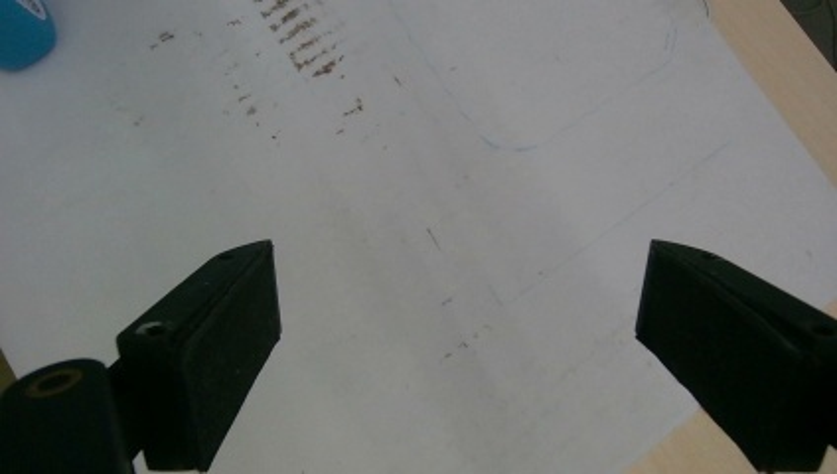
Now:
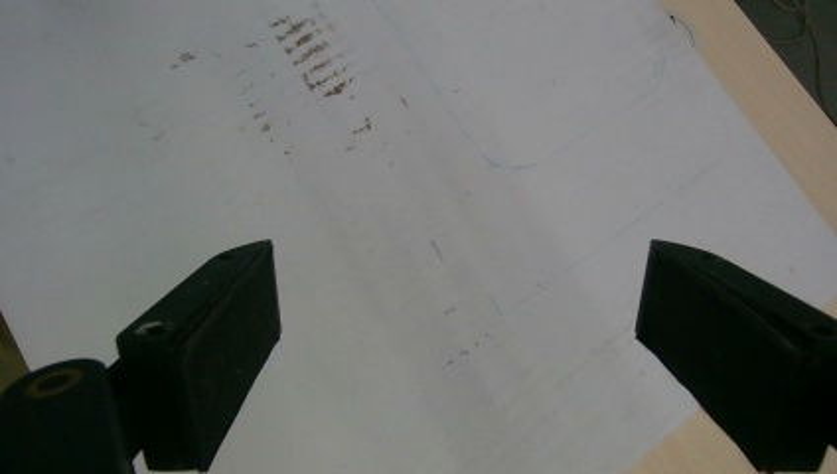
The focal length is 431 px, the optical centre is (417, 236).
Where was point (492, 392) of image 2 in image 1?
[492, 385]
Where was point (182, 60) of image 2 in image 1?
[161, 39]
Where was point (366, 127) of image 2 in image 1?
[357, 109]
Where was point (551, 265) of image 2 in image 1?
[554, 252]
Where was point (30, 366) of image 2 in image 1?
[12, 364]
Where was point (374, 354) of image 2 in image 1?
[368, 347]
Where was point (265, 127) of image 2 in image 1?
[250, 110]
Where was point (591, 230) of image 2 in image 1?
[596, 214]
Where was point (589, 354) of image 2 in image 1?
[593, 345]
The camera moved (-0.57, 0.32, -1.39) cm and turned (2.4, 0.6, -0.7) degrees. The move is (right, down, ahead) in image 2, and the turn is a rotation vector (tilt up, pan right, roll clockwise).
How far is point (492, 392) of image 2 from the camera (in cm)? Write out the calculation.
Match in image 1: (492, 385)
Lens distortion: small
With the camera's turn undone = (492, 385) rotated by (-2.4, -0.6, 0.7) degrees = (487, 406)
Parallax in y = 406 − 392 = 14 px
Pixels from centre = 406 − 236 = 170 px
Depth = (focal length × move down − pixels from centre × move ahead) / parallax = (431 × 0.32 − 170 × (-1.39)) / 14 = (137.92 − (-236.3)) / 14 = 374.22 / 14 = 26.7 cm
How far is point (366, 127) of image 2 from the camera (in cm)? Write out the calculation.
Match in image 1: (357, 109)
Lens distortion: small
With the camera's turn undone = (357, 109) rotated by (-2.4, -0.6, 0.7) degrees = (355, 127)
Parallax in x = 355 − 366 = -11 px
Pixels from centre = 355 − 417 = -62 px
Depth = (focal length × move right − pixels from centre × move ahead) / parallax = (431 × (-0.57) − (-62) × (-1.39)) / (-11) = (-245.67 − 86.18) / (-11) = -331.85 / (-11) = 30.2 cm
